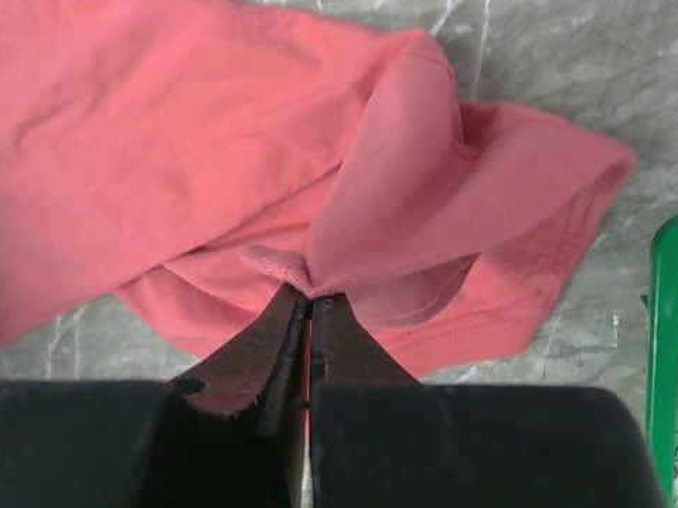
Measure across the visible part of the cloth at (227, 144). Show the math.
True size ≈ 23.3 cm
Opposite edges: (182, 347), (258, 6)
Size in pixels = sqrt((258 - 182)^2 + (347 - 6)^2) = 349 px
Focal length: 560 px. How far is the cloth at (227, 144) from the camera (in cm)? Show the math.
Distance from the camera = focal length * true size / size in pixels = 560 * 23.3 / 349 = 37.4 cm
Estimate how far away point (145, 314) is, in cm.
39.7
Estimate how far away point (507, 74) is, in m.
0.299
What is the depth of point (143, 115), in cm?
38.4
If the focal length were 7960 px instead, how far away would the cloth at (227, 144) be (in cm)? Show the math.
Distance from the camera = focal length * true size / size in pixels = 7960 * 23.3 / 349 = 531.4 cm
